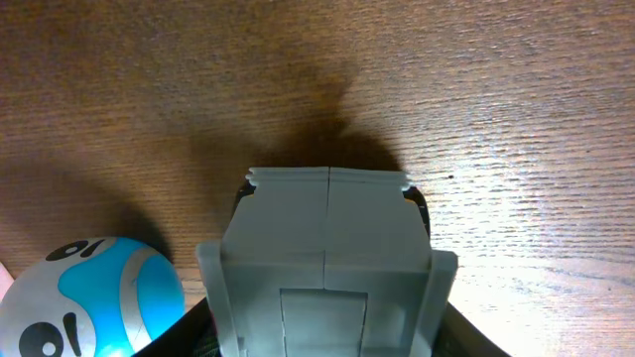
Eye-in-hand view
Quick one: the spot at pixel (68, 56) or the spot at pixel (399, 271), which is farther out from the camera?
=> The spot at pixel (68, 56)
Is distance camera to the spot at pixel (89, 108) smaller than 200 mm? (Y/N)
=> Y
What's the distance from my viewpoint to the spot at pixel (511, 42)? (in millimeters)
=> 96 mm
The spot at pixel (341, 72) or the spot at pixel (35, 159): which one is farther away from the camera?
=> The spot at pixel (35, 159)
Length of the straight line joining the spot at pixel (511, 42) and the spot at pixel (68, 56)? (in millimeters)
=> 141 mm
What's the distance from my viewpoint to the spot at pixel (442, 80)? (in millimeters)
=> 103 mm
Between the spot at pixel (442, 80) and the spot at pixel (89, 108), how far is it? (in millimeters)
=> 122 mm
